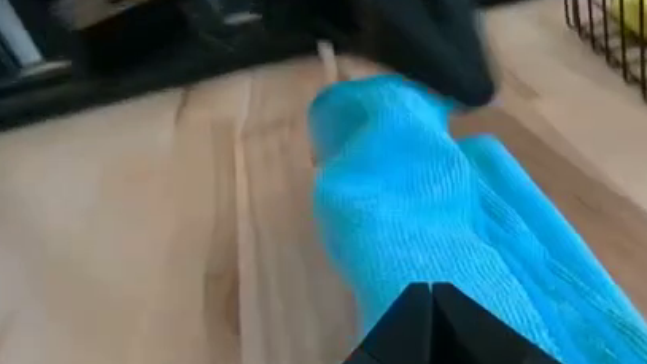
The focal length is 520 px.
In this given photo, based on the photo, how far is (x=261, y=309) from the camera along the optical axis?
0.697 feet

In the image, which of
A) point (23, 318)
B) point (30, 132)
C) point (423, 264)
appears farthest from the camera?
point (30, 132)

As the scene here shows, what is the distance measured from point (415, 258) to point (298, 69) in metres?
0.302

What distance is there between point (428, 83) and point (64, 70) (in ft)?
1.357

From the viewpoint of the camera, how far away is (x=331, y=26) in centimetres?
17.1

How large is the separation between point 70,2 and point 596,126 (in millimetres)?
246

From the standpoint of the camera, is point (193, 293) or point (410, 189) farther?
point (193, 293)

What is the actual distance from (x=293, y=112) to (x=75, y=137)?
17.1 centimetres

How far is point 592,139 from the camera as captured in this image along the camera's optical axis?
25.9 cm

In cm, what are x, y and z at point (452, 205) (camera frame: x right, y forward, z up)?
(4.5, 17.6, -0.8)

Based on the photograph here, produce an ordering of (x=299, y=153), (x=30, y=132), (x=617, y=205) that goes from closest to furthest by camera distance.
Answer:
(x=617, y=205) < (x=299, y=153) < (x=30, y=132)

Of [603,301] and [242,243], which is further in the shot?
[242,243]

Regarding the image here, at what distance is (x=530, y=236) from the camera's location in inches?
7.29

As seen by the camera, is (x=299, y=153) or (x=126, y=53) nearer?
(x=126, y=53)

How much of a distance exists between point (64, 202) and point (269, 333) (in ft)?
0.620

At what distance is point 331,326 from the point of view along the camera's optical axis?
0.195 metres

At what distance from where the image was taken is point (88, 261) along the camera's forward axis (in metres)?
0.270

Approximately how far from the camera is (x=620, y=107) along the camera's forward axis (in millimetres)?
277

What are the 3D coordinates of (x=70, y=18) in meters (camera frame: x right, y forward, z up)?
(-0.074, 0.166, 0.048)

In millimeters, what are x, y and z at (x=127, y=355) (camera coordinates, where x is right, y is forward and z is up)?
(-76, 208, -69)

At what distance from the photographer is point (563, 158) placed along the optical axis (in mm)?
250

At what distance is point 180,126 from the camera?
1.266ft

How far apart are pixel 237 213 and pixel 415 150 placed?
0.397ft
